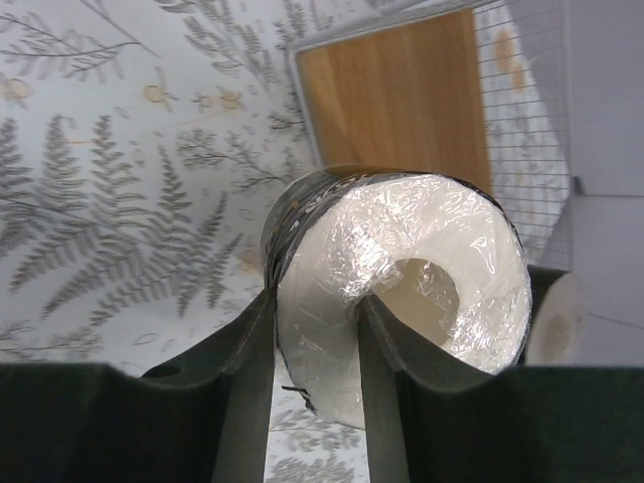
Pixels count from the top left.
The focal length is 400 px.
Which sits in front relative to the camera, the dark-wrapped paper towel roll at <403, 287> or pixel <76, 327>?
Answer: Measured from the camera, the closer of the dark-wrapped paper towel roll at <403, 287> and pixel <76, 327> is the dark-wrapped paper towel roll at <403, 287>.
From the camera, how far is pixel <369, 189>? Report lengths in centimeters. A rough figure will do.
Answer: The distance from the camera to pixel <369, 189> is 13 centimeters.
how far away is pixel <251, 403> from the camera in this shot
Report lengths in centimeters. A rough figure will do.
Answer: Seen from the camera, pixel <251, 403> lies at a depth of 9 centimeters.
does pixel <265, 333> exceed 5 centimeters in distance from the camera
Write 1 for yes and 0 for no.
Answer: 1
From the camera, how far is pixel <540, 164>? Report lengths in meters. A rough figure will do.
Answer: Measured from the camera, pixel <540, 164> is 0.47 meters away.
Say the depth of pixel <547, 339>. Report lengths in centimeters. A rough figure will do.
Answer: Pixel <547, 339> appears at a camera distance of 28 centimeters.
